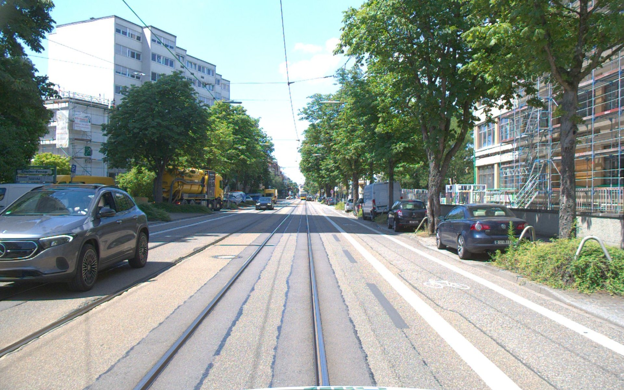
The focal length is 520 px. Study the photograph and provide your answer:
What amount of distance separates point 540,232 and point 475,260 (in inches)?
110

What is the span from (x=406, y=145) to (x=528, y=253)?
18.4 metres

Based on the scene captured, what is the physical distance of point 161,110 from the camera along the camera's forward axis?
1582 inches

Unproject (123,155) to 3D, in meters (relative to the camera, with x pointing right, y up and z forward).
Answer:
(-14.97, 2.71, 40.60)

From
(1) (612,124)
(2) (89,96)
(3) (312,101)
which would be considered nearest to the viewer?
(1) (612,124)

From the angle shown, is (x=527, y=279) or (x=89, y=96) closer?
(x=527, y=279)

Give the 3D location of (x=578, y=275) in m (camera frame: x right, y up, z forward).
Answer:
(4.50, -1.37, 9.03)

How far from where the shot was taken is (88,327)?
6.03m

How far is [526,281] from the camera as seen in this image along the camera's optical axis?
389 inches

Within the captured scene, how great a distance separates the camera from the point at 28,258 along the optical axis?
819cm

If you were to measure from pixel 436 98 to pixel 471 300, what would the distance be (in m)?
11.9

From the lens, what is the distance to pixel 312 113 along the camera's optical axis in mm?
52456

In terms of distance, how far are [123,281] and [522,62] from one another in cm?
1016

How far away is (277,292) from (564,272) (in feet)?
16.7

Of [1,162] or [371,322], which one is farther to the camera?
[1,162]

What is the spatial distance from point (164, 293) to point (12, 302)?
2064 mm

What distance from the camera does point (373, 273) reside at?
34.5ft

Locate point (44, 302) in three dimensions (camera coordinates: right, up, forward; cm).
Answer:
(-384, -149, 740)

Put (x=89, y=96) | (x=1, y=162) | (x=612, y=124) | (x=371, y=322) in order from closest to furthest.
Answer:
(x=371, y=322), (x=1, y=162), (x=612, y=124), (x=89, y=96)

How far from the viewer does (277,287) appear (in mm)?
8724

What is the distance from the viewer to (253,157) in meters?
74.8

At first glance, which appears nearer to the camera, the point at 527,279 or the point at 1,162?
the point at 527,279

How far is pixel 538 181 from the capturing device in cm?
4127
